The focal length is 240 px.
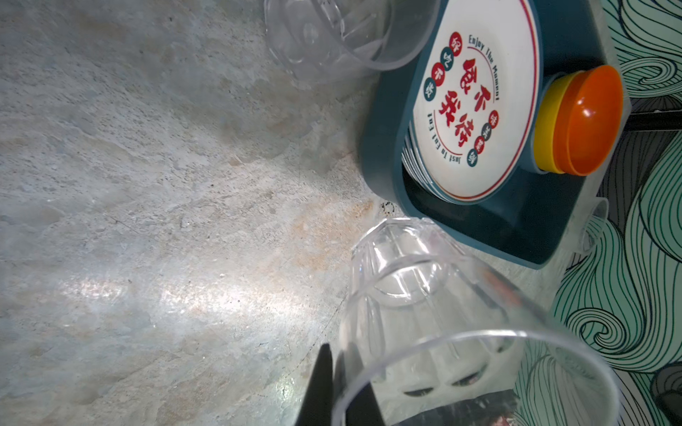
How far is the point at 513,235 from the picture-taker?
0.379m

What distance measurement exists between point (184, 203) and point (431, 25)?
186mm

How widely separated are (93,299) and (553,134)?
1.462 ft

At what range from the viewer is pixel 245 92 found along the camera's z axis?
17.3 cm

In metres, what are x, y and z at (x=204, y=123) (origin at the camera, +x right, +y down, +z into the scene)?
(-0.091, -0.062, 0.165)

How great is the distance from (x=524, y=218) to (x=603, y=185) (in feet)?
1.648

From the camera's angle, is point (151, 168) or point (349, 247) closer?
point (151, 168)

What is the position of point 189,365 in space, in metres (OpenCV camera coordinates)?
(-0.120, 0.112, 0.197)

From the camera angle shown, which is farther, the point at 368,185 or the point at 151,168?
the point at 368,185

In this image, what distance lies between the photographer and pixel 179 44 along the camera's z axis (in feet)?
0.490

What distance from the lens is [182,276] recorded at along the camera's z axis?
0.179 metres

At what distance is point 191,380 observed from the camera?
200 millimetres

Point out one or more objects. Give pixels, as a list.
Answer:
- clear ribbed tumbler [424, 295]

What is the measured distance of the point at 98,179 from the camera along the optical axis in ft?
0.475

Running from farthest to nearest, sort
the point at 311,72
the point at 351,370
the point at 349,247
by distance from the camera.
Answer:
the point at 349,247 → the point at 311,72 → the point at 351,370

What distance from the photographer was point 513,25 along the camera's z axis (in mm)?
240

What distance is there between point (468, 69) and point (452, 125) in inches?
2.06

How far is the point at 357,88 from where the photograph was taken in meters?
0.214
